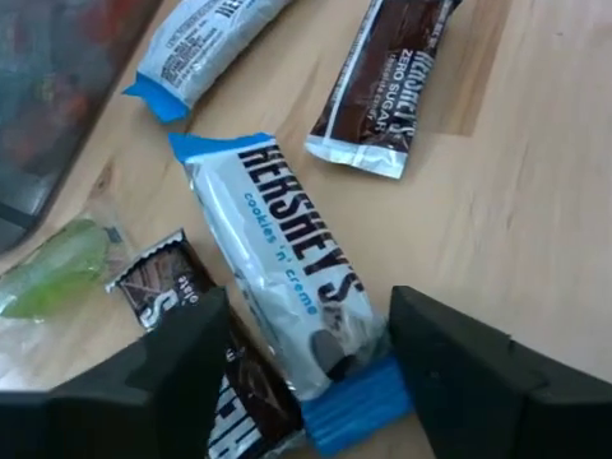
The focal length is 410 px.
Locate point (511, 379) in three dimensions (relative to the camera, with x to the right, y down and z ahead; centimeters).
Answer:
(3.0, 2.2, 6.3)

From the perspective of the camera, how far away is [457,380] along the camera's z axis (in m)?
0.076

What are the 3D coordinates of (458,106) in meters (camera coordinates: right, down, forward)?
(0.046, -0.037, 0.130)

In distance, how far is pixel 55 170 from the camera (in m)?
0.160

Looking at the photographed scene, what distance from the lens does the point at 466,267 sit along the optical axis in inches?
4.40

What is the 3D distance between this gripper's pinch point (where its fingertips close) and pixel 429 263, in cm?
3.4

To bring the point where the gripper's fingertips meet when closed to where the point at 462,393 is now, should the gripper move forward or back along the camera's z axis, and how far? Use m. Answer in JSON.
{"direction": "back", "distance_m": 0.035}

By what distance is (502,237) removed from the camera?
0.367 feet

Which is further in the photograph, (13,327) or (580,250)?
(13,327)

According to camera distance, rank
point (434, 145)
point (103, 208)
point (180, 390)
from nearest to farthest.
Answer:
point (180, 390), point (434, 145), point (103, 208)

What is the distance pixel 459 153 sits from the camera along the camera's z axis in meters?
0.124

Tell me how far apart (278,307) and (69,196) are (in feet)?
0.368

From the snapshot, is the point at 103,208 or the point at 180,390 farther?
the point at 103,208

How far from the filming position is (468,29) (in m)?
0.139

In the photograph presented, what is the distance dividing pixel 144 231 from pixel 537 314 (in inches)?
4.79

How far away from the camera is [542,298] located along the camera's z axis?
10.4cm

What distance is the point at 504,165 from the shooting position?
0.391 feet

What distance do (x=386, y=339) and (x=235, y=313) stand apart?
4.4cm

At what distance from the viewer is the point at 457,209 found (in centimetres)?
11.8

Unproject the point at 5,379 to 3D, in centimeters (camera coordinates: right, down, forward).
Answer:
(-10.6, 5.3, 13.5)

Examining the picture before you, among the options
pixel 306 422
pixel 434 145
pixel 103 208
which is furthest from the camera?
pixel 103 208

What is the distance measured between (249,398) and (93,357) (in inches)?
2.41

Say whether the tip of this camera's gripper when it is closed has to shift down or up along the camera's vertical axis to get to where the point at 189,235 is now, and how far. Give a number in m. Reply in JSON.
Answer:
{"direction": "up", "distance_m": 0.018}

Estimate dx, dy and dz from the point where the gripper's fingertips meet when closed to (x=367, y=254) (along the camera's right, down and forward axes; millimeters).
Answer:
(16, -13, 10)

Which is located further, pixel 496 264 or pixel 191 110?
pixel 191 110

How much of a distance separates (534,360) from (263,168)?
0.251 ft

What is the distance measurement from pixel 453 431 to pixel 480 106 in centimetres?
9.3
